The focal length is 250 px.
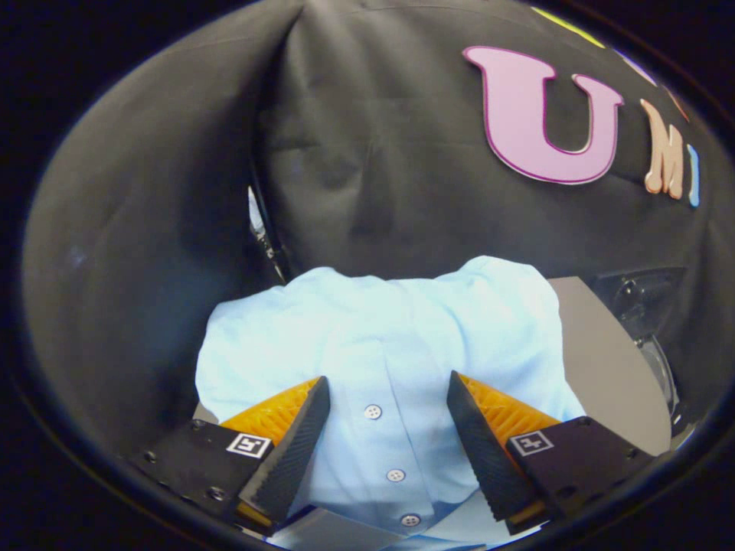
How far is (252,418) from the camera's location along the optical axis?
3.47 inches

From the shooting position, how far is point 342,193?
0.355 meters

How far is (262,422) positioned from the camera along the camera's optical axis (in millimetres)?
86

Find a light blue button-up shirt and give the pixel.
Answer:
(389, 329)

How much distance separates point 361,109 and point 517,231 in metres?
0.343

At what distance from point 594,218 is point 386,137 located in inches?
16.58

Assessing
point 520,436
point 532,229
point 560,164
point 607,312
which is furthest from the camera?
point 532,229

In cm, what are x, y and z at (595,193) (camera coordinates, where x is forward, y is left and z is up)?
(29.2, -40.8, 18.4)

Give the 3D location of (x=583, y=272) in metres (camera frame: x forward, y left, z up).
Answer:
(0.412, -0.483, 0.016)

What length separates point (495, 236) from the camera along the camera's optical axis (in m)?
0.392

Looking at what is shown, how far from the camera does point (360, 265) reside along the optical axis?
440 millimetres

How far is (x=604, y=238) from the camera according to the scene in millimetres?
345

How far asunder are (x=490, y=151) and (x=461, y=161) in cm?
5.0

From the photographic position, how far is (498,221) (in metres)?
0.372

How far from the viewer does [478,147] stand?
0.299 metres

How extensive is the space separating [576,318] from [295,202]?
401 mm

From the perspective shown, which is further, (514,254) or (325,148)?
(514,254)
